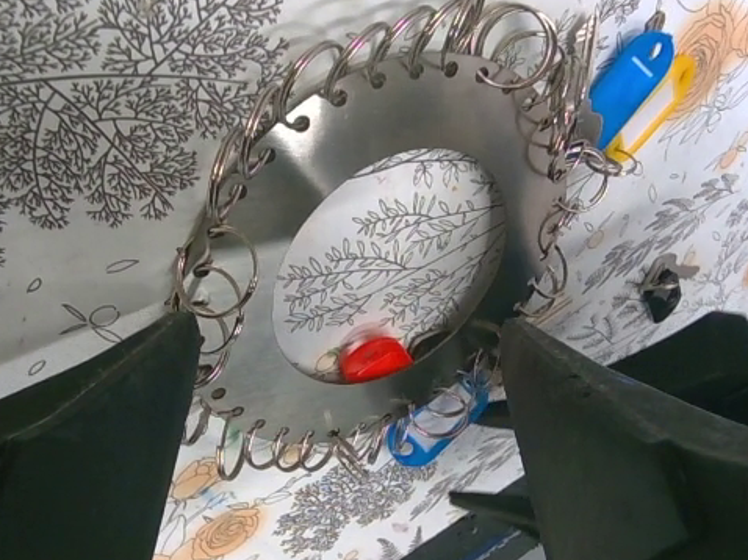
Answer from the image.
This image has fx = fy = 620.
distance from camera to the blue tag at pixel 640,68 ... 20.6cm
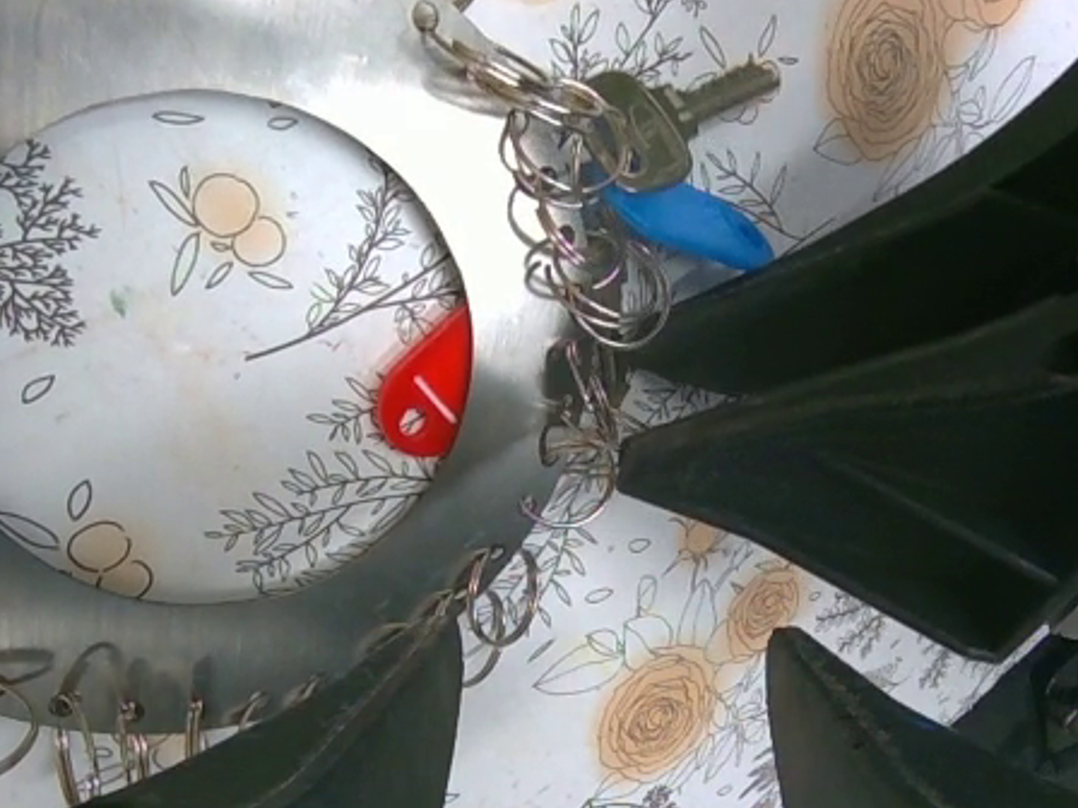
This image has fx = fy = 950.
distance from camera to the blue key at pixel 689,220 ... 18.6cm
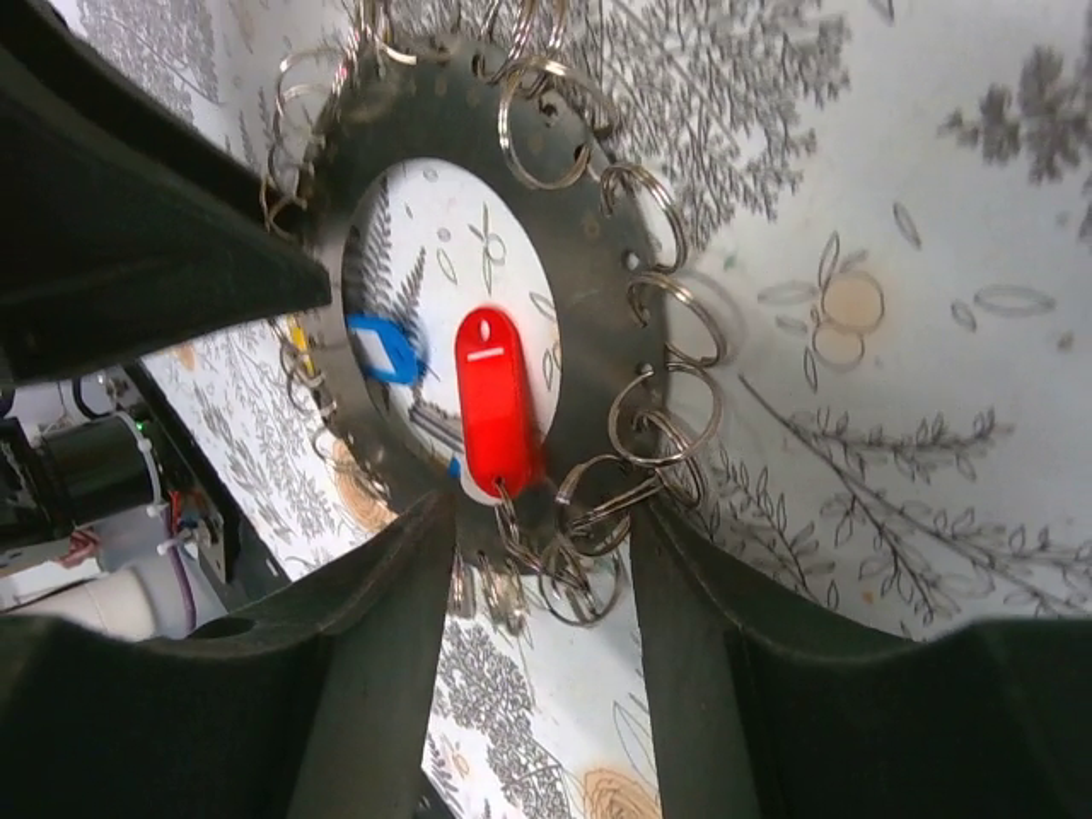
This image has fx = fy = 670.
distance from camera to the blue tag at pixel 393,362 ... 20.0cm
